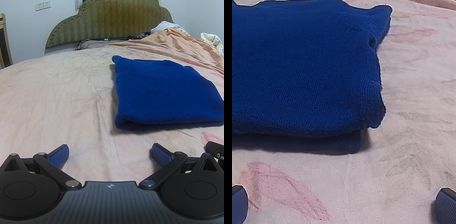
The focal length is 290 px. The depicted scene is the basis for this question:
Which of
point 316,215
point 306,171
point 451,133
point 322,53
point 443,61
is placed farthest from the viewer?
point 443,61

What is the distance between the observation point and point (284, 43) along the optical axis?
0.786 ft

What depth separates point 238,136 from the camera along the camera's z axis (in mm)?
190

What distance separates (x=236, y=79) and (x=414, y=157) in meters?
0.134

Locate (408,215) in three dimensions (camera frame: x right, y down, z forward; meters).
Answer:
(0.033, 0.053, 0.144)

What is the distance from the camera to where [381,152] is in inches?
7.11

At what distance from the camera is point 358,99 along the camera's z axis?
0.175 m

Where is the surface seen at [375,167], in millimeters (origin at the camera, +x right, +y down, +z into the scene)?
(19, 33, 171)

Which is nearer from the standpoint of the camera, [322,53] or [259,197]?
[259,197]

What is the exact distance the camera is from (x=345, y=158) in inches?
6.96

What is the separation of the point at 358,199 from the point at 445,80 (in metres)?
0.151

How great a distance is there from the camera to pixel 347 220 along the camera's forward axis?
142 millimetres

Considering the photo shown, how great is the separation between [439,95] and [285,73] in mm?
124

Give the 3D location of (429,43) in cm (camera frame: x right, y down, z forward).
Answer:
(9.6, -7.7, 31.5)

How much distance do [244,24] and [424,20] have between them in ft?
0.763

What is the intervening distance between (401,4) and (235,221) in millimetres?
417

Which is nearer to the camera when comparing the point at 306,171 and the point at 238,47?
the point at 306,171

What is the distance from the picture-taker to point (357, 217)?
144 millimetres

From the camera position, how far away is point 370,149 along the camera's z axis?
0.183 metres

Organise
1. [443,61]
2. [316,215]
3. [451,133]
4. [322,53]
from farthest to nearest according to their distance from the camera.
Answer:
[443,61] > [322,53] > [451,133] > [316,215]

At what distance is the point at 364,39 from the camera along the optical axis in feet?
0.735

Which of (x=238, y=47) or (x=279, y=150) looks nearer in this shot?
(x=279, y=150)

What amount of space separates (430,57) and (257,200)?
0.724ft
